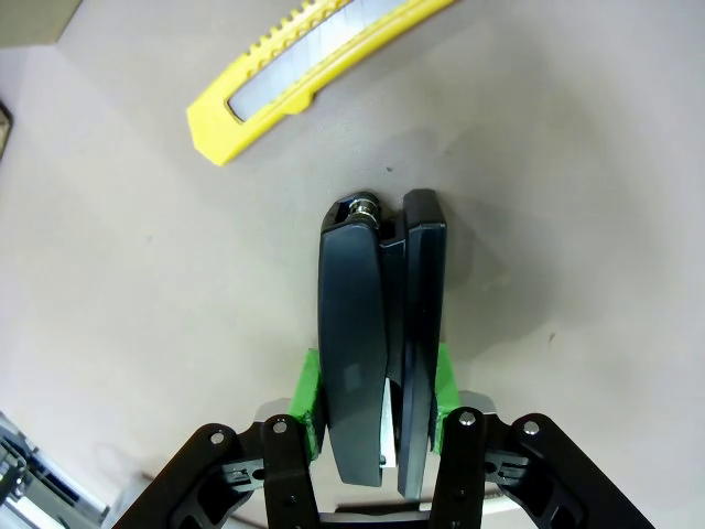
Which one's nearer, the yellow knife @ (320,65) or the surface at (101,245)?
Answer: The yellow knife @ (320,65)
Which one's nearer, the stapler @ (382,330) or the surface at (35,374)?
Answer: The stapler @ (382,330)
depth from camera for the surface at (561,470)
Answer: Approx. 7.9 centimeters
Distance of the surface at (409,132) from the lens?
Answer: Approx. 11.7 centimeters
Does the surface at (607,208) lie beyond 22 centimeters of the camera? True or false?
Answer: False
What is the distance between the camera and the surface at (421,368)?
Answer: Approx. 11.4 centimeters
